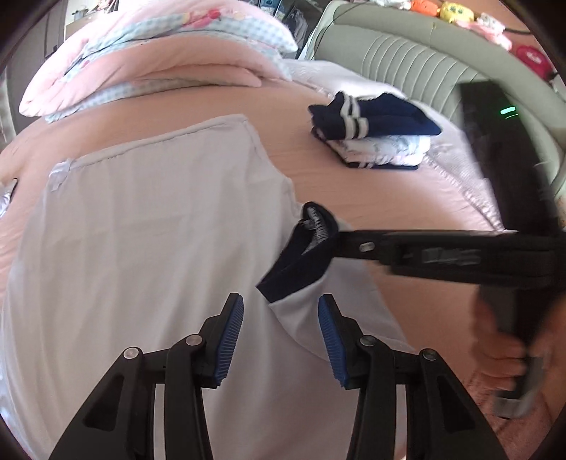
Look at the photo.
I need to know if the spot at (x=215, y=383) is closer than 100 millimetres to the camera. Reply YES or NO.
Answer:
YES
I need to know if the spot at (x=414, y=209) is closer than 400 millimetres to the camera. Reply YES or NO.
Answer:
YES
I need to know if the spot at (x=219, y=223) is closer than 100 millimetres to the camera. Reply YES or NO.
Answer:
NO
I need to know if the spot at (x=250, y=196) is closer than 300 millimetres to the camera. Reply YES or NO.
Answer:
YES
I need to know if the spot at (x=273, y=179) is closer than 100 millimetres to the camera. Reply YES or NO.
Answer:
NO
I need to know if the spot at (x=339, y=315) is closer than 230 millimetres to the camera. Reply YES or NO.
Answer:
YES
